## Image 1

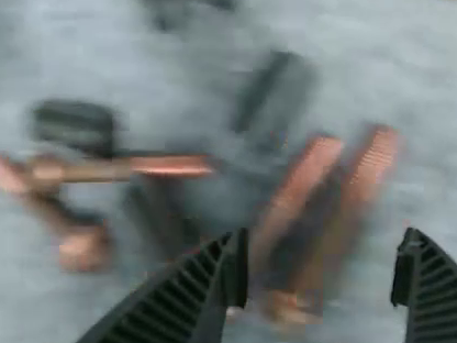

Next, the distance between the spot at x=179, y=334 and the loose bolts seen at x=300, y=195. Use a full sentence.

Between the spot at x=179, y=334 and the loose bolts seen at x=300, y=195, the distance is 8.1 cm.

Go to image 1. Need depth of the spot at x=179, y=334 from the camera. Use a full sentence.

The range from the camera to the spot at x=179, y=334 is 9.5 cm.

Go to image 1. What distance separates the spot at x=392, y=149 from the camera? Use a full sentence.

Judging by eye, the spot at x=392, y=149 is 16.1 cm from the camera.

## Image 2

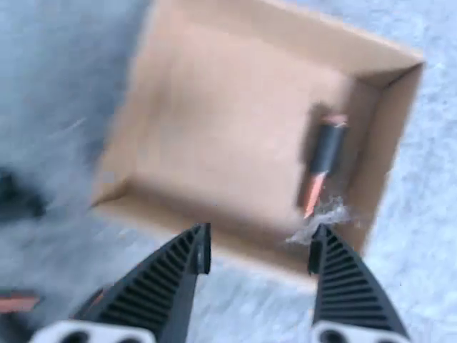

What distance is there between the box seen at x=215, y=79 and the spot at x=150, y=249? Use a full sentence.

A string stretched from the box seen at x=215, y=79 to the spot at x=150, y=249 would measure 13.1 cm.

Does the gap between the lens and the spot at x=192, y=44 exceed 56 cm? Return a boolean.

false

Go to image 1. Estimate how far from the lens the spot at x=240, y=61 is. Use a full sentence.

Along the camera's viewing axis, the spot at x=240, y=61 is 19.0 cm out.

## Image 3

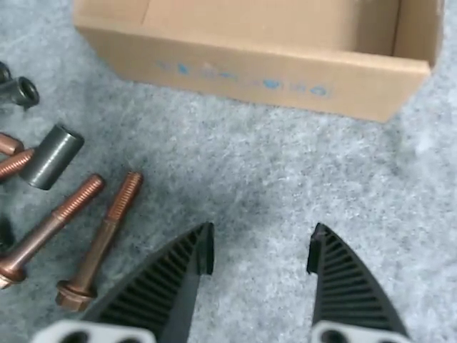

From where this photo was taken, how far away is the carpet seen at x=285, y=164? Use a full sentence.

Measured from the camera, the carpet seen at x=285, y=164 is 17.0 cm away.

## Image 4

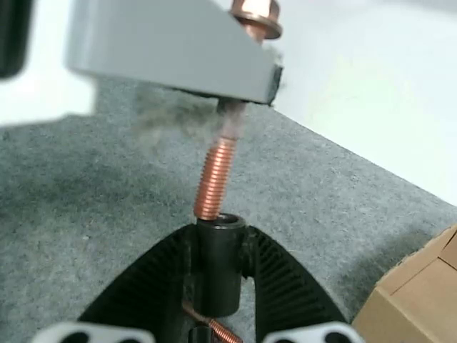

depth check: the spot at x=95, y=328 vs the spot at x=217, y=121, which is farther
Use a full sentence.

Comparing how far the spot at x=95, y=328 and the spot at x=217, y=121 are from the camera, the farther is the spot at x=217, y=121.

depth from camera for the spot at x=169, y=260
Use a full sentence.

The camera depth at the spot at x=169, y=260 is 9.9 cm.

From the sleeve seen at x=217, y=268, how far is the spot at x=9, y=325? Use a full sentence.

The vector from the sleeve seen at x=217, y=268 to the spot at x=9, y=325 has a length of 20.0 cm.

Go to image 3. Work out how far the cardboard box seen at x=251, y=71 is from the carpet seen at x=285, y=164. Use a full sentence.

The distance of the cardboard box seen at x=251, y=71 from the carpet seen at x=285, y=164 is about 5.2 cm.

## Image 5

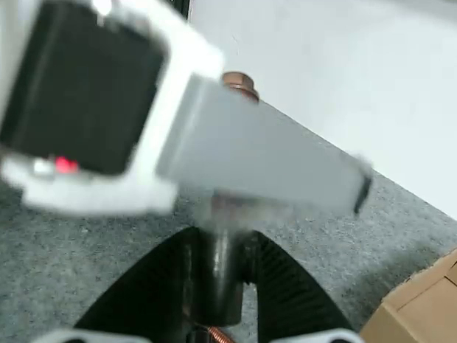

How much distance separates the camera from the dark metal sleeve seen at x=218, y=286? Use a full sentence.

The distance between the lens and the dark metal sleeve seen at x=218, y=286 is 11.4 cm.

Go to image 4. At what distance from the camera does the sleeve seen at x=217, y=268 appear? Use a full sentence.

The picture puts the sleeve seen at x=217, y=268 at a depth of 11.0 cm.

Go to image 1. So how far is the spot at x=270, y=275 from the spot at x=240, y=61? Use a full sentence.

Measured point to point, the spot at x=270, y=275 and the spot at x=240, y=61 are 8.1 cm apart.

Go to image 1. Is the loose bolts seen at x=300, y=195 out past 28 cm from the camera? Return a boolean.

false

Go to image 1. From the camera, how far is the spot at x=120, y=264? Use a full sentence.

Along the camera's viewing axis, the spot at x=120, y=264 is 19.3 cm out.

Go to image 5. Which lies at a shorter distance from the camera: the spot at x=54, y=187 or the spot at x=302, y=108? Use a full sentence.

Looking at the spot at x=54, y=187 and the spot at x=302, y=108, what sits nearer the lens is the spot at x=54, y=187.

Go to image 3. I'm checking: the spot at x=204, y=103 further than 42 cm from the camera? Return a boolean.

false

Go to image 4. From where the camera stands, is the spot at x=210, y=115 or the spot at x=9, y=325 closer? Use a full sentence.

Depth-wise, of the spot at x=210, y=115 and the spot at x=9, y=325, the nearer is the spot at x=210, y=115.

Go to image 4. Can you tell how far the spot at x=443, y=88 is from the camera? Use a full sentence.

The picture puts the spot at x=443, y=88 at a depth of 38.9 cm.

